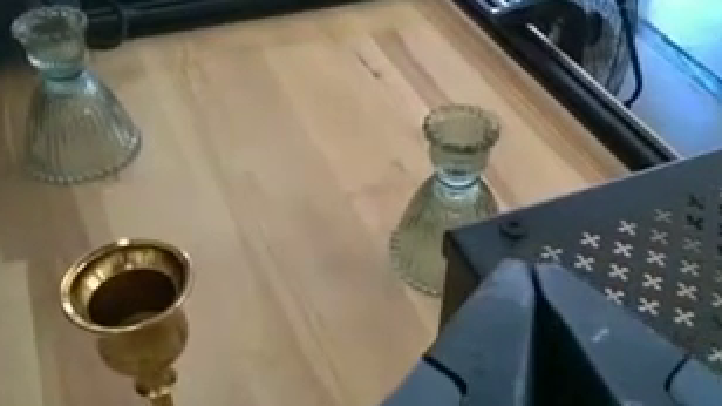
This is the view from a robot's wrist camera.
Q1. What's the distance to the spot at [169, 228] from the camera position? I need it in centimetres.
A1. about 45.5 cm

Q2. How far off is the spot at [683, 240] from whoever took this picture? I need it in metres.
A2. about 0.250 m

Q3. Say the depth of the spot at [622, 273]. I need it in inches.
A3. about 9.5 in

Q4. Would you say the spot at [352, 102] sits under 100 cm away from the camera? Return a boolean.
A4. true

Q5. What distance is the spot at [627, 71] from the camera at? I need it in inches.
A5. about 81.5 in

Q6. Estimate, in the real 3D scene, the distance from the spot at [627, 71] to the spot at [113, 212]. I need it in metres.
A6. about 1.878 m

